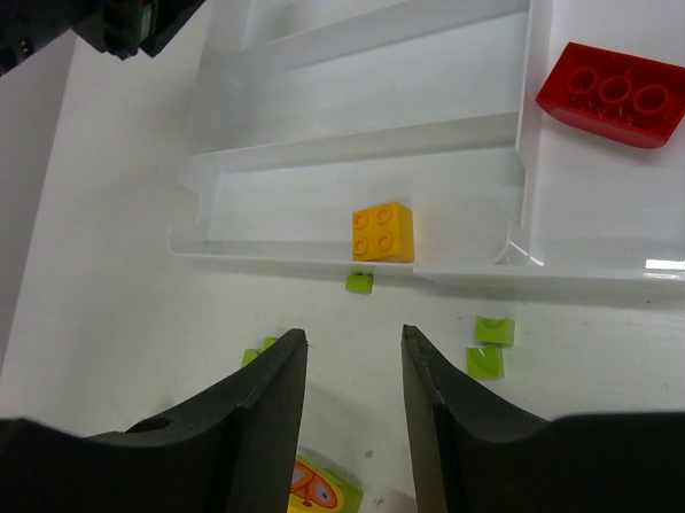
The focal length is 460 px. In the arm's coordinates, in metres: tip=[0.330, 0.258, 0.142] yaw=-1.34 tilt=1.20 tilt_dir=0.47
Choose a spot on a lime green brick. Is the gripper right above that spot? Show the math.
Lime green brick: at (485, 364)
Spot straight below the gripper: (467, 359)
Offset right in the image ≈ 0.010 m
Offset up in the image ≈ -0.003 m
Image right, in the arm's axes = (cos(yaw), sin(yaw)) = (cos(-1.34), sin(-1.34)) = (0.229, -0.973)
Image up, in the arm's axes = (-sin(yaw), cos(yaw)) = (0.973, 0.229)
Move = offset right × image right + offset up × image up = 0.010 × (0.229, -0.973) + (-0.003) × (0.973, 0.229) = (-0.001, -0.010) m
New position = tip + move = (0.330, 0.258) + (-0.001, -0.010) = (0.329, 0.248) m
Distance to move = √((-0.001)² + (-0.010)²) = 0.010 m
Lined up (within 0.02 m)? 0.010 < 0.02, so yes
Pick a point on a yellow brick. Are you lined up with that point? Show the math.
Yellow brick: at (381, 228)
Spot straight below the gripper: (467, 359)
Offset right in the image ≈ -0.040 m
Offset up in the image ≈ 0.075 m
Image right, in the arm's axes = (cos(yaw), sin(yaw)) = (cos(-1.34), sin(-1.34)) = (0.229, -0.973)
Image up, in the arm's axes = (-sin(yaw), cos(yaw)) = (0.973, 0.229)
Move = offset right × image right + offset up × image up = -0.040 × (0.229, -0.973) + 0.075 × (0.973, 0.229) = (0.064, 0.056) m
New position = tip + move = (0.330, 0.258) + (0.064, 0.056) = (0.394, 0.314) m
Distance to move = √(0.064² + 0.056²) = 0.085 m
Lined up (within 0.02 m)? 0.085 ≥ 0.02, so no
